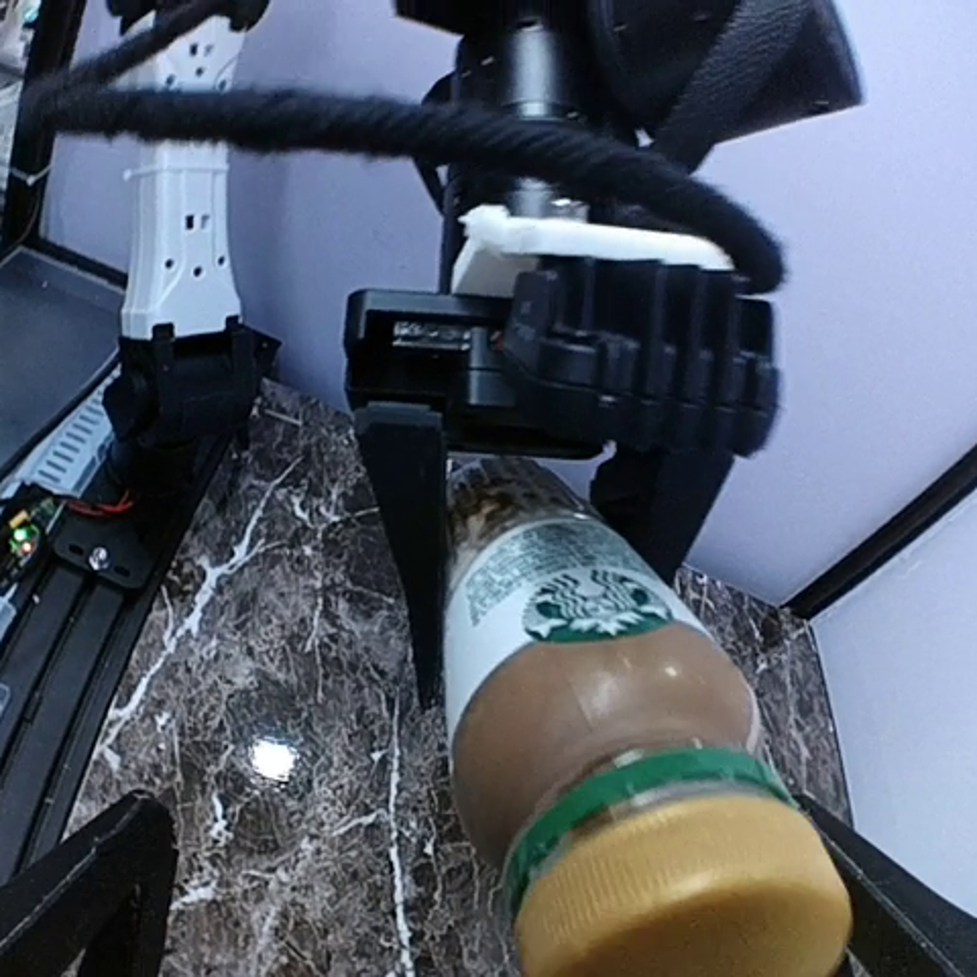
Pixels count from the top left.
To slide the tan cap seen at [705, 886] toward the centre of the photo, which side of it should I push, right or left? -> Right
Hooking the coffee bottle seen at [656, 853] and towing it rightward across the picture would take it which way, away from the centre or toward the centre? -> Away from the centre
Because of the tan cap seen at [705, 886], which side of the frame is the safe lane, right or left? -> Left
